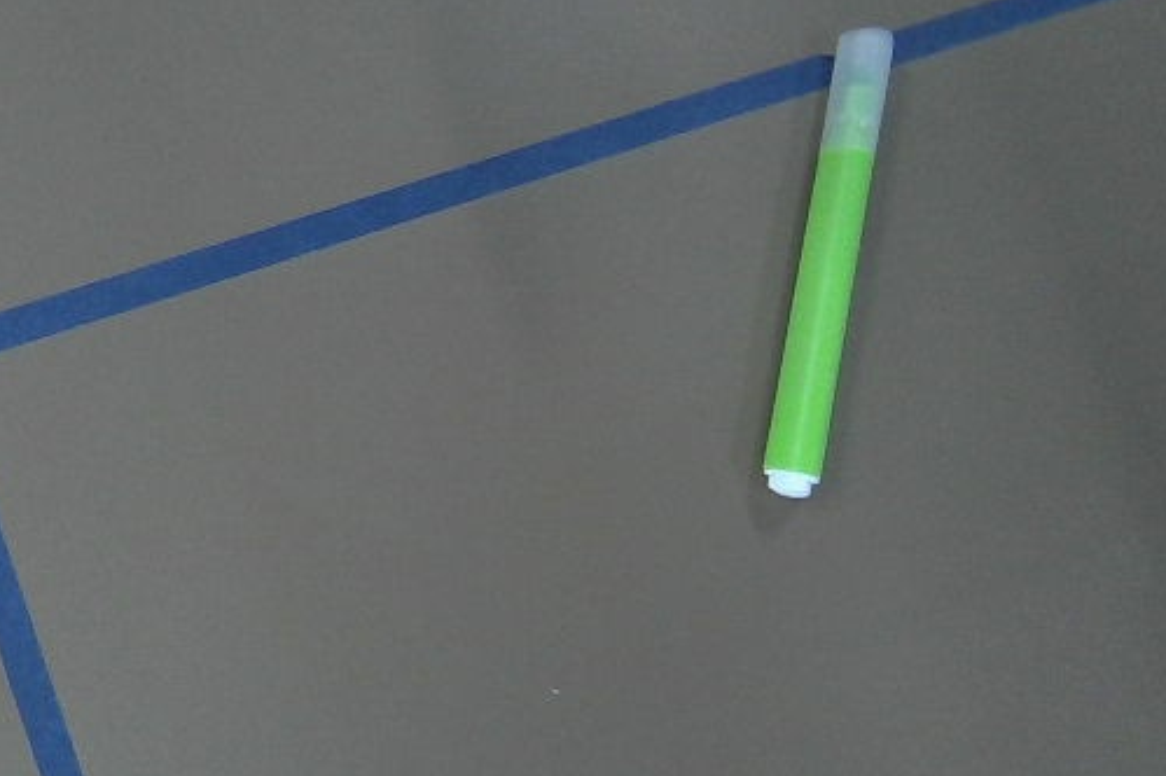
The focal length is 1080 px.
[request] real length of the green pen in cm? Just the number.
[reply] 13.6
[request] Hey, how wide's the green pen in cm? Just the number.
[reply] 1.6
